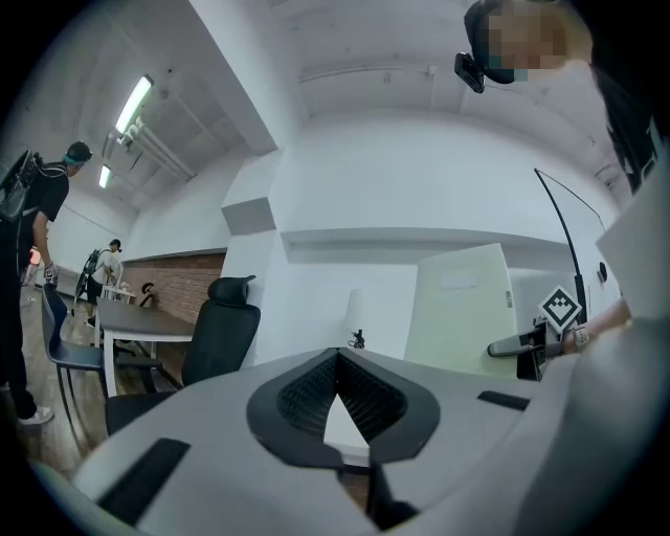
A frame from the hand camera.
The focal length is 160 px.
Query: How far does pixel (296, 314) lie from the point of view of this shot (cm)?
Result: 92.3 centimetres.
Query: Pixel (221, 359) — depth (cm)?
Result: 54.6 centimetres.
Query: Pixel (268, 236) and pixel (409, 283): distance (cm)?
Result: 88.0 centimetres.
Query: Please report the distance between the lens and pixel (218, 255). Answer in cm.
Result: 124.8 centimetres.
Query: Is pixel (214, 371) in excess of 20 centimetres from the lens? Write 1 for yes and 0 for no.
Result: 1
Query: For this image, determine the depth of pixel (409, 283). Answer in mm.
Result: 836 millimetres.
